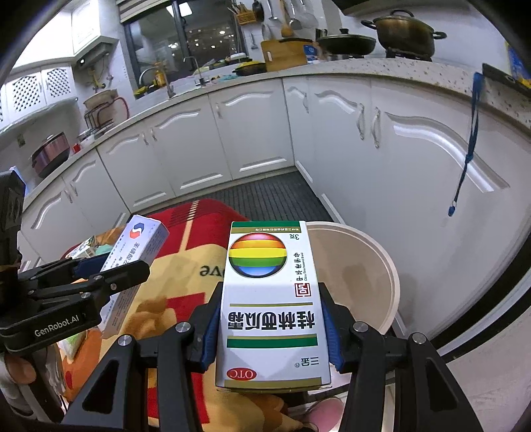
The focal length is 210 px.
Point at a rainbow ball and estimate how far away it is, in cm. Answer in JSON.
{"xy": [258, 255], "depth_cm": 11.8}
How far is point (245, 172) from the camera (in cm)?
142.0
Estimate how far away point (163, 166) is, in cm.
126.0
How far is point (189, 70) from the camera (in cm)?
128.3
